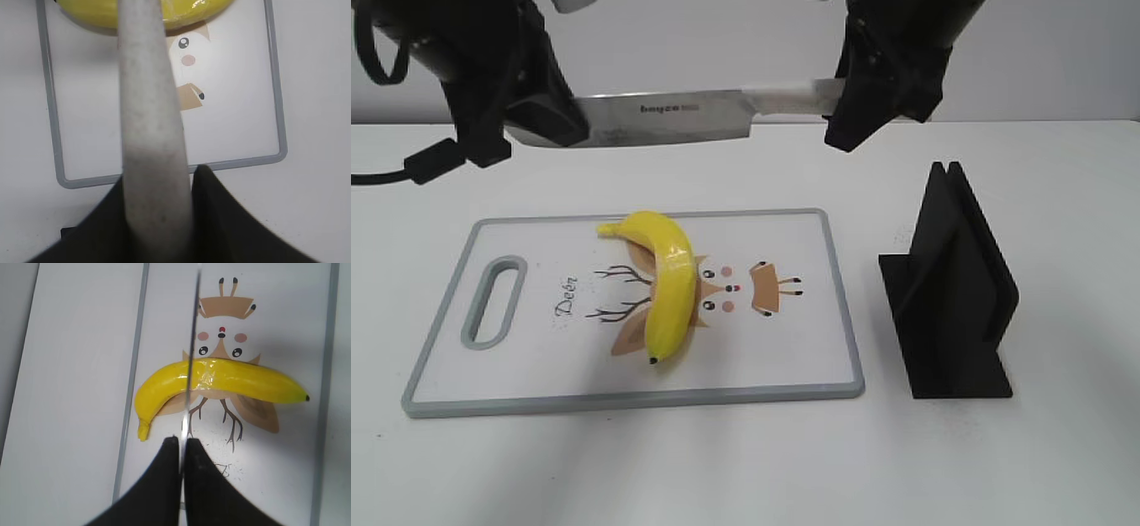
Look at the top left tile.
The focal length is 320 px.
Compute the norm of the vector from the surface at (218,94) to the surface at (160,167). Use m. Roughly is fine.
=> My estimate is 0.23 meters.
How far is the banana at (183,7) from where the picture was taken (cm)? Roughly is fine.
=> Around 28 centimeters.
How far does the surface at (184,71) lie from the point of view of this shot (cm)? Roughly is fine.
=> Maybe 31 centimeters.
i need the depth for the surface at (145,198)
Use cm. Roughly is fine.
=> Somewhere near 9 centimeters.
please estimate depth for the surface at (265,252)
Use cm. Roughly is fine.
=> Roughly 7 centimeters from the viewpoint.
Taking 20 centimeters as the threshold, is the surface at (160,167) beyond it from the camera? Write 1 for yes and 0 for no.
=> 0
